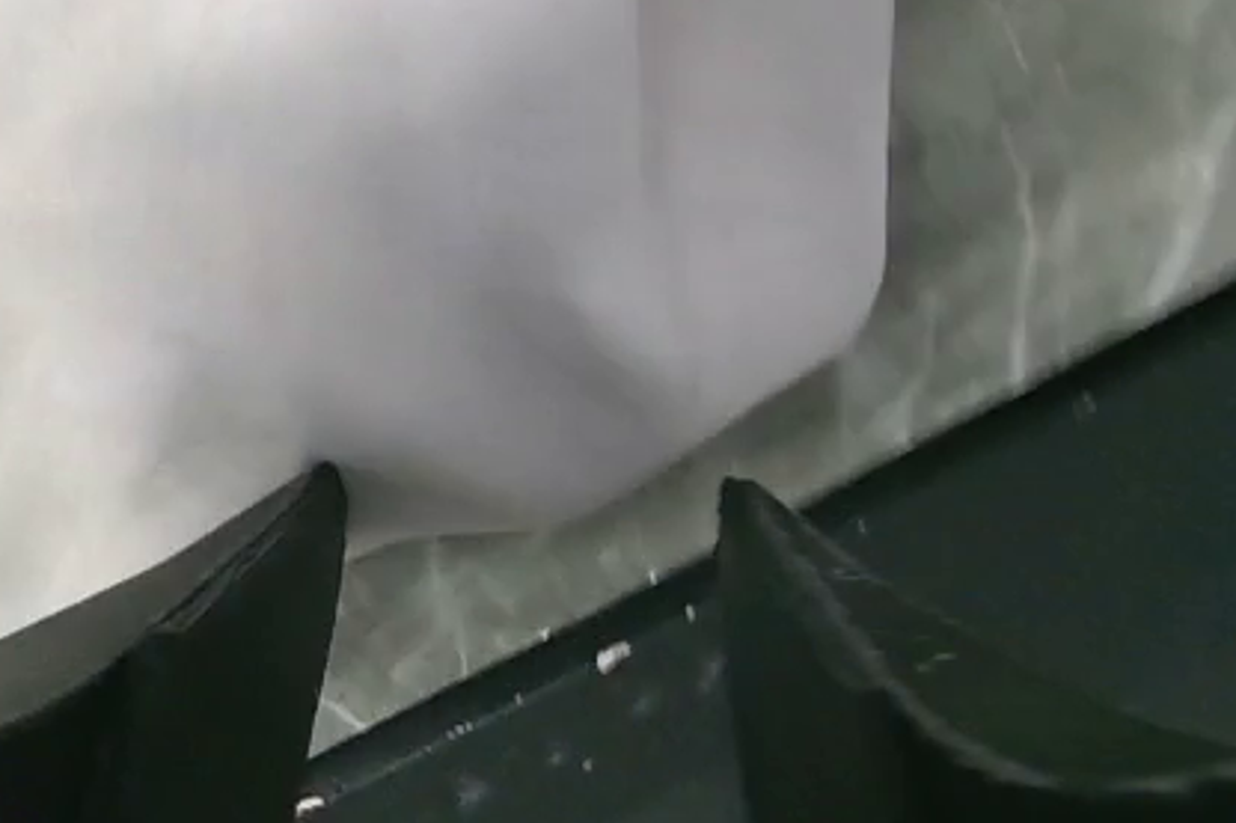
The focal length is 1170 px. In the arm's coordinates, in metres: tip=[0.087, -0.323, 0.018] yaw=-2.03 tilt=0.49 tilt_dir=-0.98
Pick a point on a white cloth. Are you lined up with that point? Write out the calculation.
White cloth: at (188, 78)
Where the gripper would land: (518, 486)
Gap right in the picture ≈ -0.034 m
Gap up in the picture ≈ 0.055 m
Picture right, in the arm's axes = (cos(yaw), sin(yaw)) = (cos(-2.03), sin(-2.03)) = (-0.443, -0.896)
Picture up, in the arm's axes = (-sin(yaw), cos(yaw)) = (0.896, -0.443)
Move = gap right × picture right + gap up × picture up = -0.034 × (-0.443, -0.896) + 0.055 × (0.896, -0.443) = (0.064, 0.006) m
Goal = tip + move = (0.087, -0.323) + (0.064, 0.006) = (0.151, -0.317) m
Distance to move = √(0.064² + 0.006²) = 0.064 m
Lined up (within 0.02 m)? 0.064 ≥ 0.02, so no
